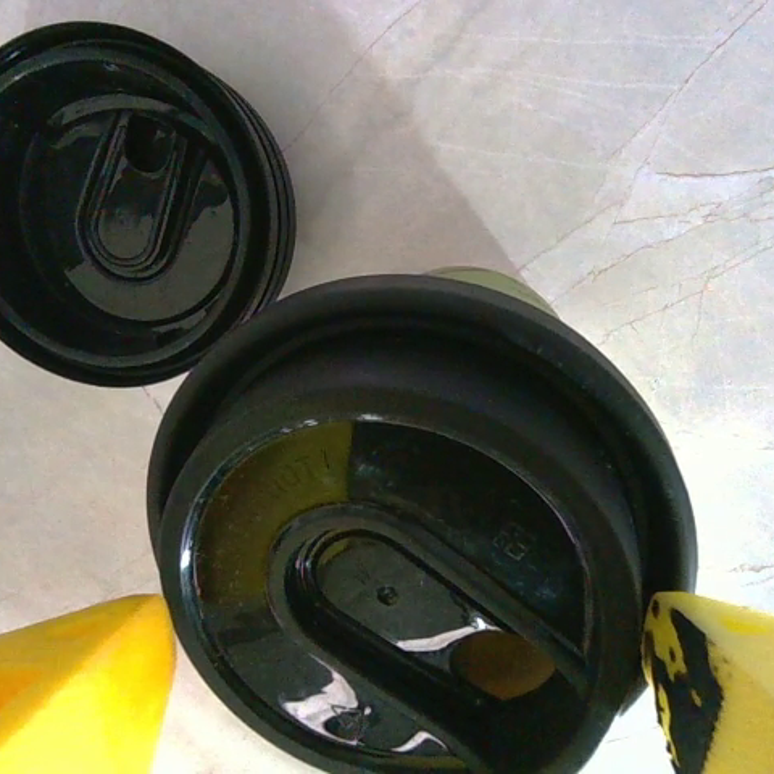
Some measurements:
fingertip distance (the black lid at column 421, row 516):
1.8 centimetres
